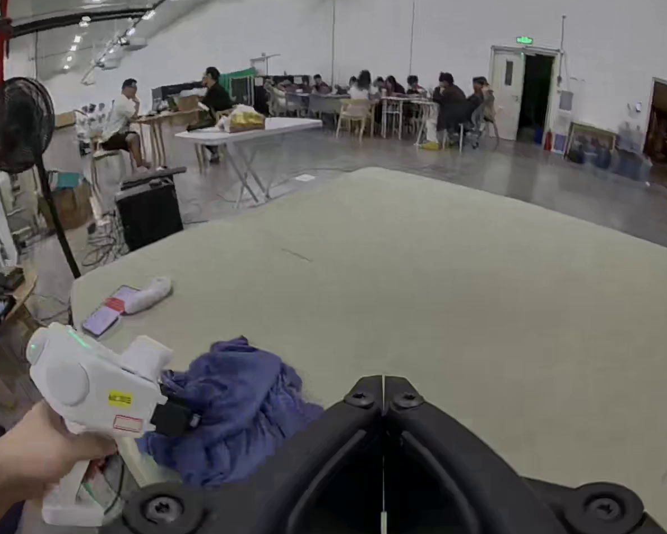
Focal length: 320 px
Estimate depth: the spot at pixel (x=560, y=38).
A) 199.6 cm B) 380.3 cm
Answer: B)
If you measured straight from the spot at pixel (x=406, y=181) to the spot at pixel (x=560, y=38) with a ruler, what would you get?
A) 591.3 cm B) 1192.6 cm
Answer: A)
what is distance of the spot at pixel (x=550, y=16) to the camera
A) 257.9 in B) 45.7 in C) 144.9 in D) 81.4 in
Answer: C)
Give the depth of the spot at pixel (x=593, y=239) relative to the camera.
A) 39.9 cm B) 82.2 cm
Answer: B)
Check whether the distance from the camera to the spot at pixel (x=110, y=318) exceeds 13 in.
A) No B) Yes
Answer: B)
